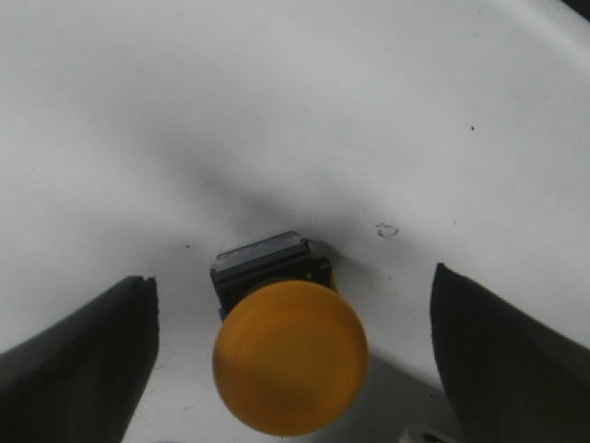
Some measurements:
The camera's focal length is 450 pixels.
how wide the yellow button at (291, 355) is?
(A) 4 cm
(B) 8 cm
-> A
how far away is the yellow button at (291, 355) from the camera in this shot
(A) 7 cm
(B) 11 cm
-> B
